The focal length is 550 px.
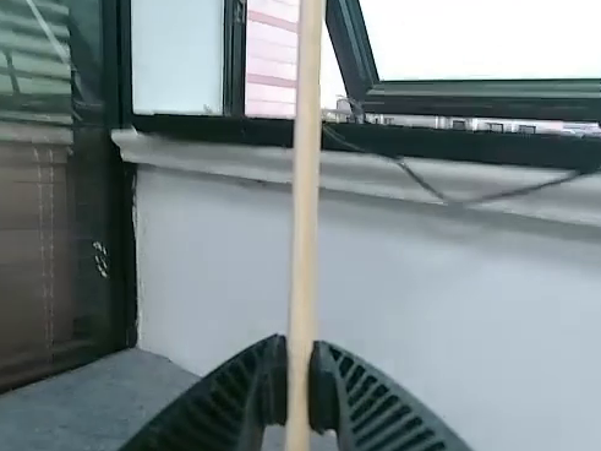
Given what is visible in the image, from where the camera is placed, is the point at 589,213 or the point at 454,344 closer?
the point at 589,213

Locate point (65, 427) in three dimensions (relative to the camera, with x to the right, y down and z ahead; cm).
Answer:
(-22.5, 19.4, 54.4)

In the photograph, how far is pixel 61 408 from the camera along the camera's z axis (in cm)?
57.9

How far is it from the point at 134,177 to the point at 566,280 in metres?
0.516

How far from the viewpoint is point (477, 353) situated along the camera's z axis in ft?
1.400

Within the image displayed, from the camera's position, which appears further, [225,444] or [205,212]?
[205,212]

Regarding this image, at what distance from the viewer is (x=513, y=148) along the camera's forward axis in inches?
14.56

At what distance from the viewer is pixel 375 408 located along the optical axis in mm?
101

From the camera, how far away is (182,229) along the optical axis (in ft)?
2.153

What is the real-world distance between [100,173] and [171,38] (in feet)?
0.597

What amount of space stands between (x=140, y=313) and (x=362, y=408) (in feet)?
2.224

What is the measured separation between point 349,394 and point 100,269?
2.052 ft

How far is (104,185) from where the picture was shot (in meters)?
0.669

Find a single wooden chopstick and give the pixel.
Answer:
[304,131]

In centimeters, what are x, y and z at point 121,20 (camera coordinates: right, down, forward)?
(-20.0, -23.1, 64.7)

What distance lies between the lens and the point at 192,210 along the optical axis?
0.639 metres

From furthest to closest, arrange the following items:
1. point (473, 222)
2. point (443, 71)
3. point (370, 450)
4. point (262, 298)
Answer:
point (443, 71)
point (262, 298)
point (473, 222)
point (370, 450)

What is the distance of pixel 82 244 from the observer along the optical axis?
66.0 cm
